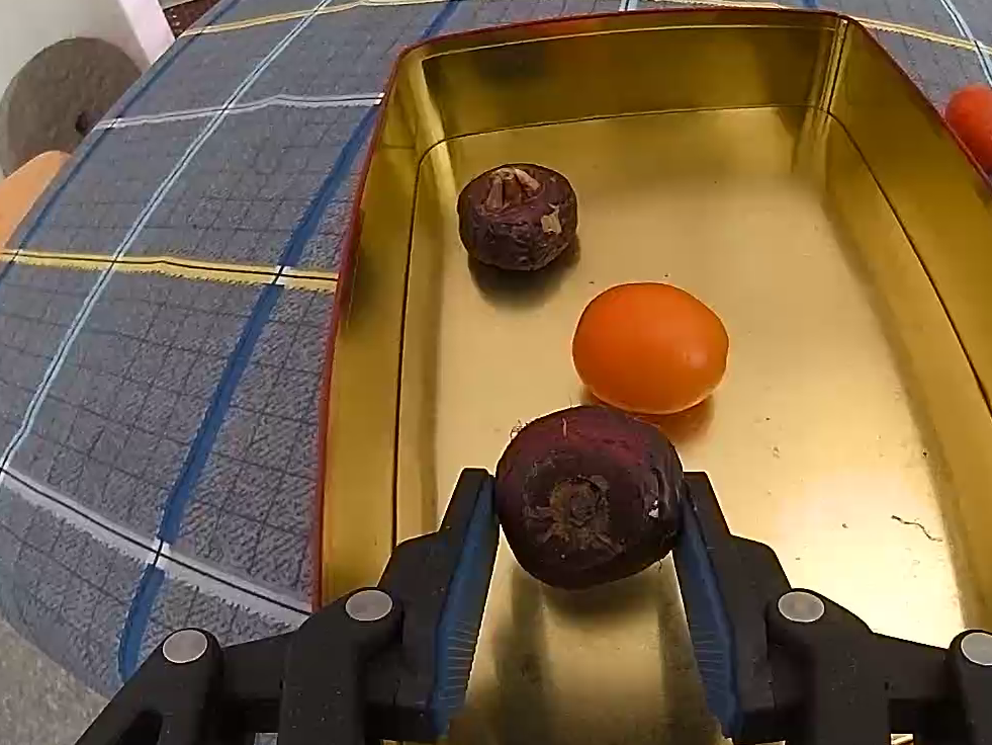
Answer farther or closer: relative to the camera, which way must the gold tin tray at pixel (906, 423) move to reach the dark fruit at pixel (591, 482)?
Answer:
Closer
To bring the dark fruit at pixel (591, 482) over to the orange fruit at pixel (647, 345), does the robot need to move it down or up in the image?
Answer:
Up
From what you can see, is the dark fruit at pixel (591, 482) too wide to fit between fingers opened to 8 centimetres? (yes/no)
Answer:
No
left or right: which way does the orange fruit at pixel (647, 345) go to reach the gold tin tray at pixel (906, 423)?
Answer:
Right
From the viewpoint of the camera, is the gold tin tray at pixel (906, 423) to the right or left of the dark fruit at pixel (591, 482)?
Answer:
Right
